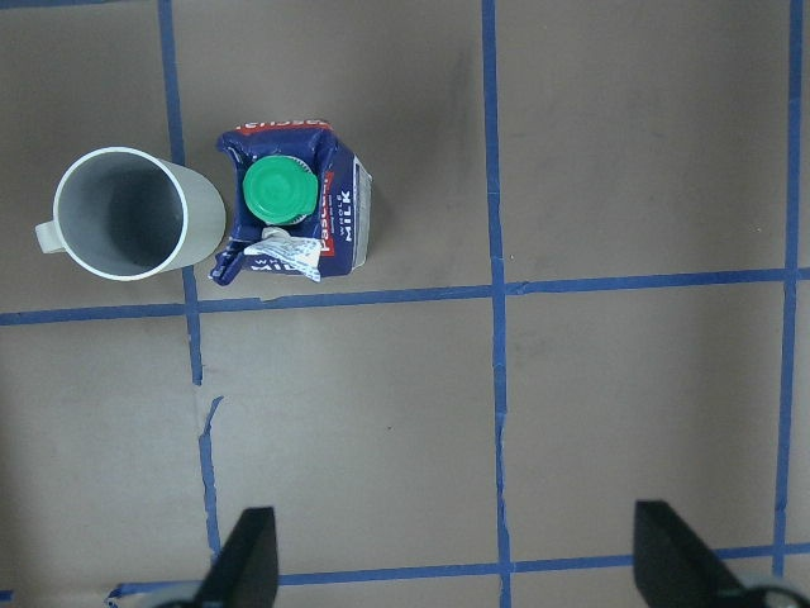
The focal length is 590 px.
left/right distance from the fingertips to the cup located at (136,215)
In centimeters, please. No need to be exact. Leave out the unit. Positive means right.
-22
Given the wrist camera frame, should the end effector be moved up or down to point directly at the cup located at (136,215)?
up
How far forward until the jaws are level with the cup located at (136,215) (centimeters)? No need to be exact. Leave out the unit.
31
